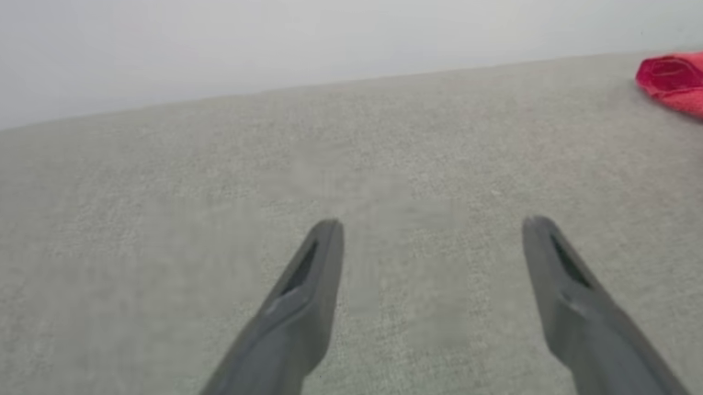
Q1. What is the distance between the spot at pixel [558, 152] and the spot at pixel [653, 220], measured point to point? (Unit: m) Tell me briefly.
A1. Somewhere around 0.065 m.

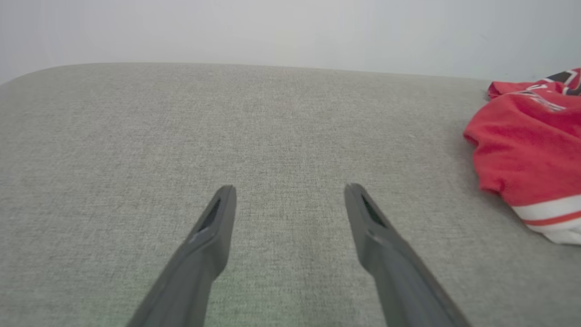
Q2. What is the distance between the spot at pixel [74, 234] and the spot at pixel [279, 122], measured point to point? (Unit: m) Tell me briefly.
A2. Somewhere around 0.160 m.

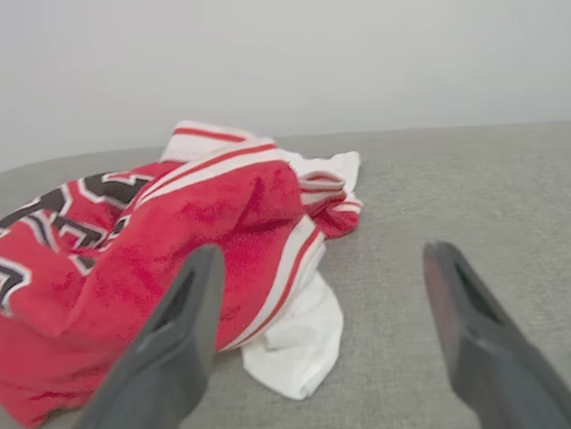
Q3. What is the distance between the garment at [103, 277] and the spot at pixel [425, 387], measured point to point? (Unit: m) Tell me briefly.
A3. Somewhere around 0.147 m.

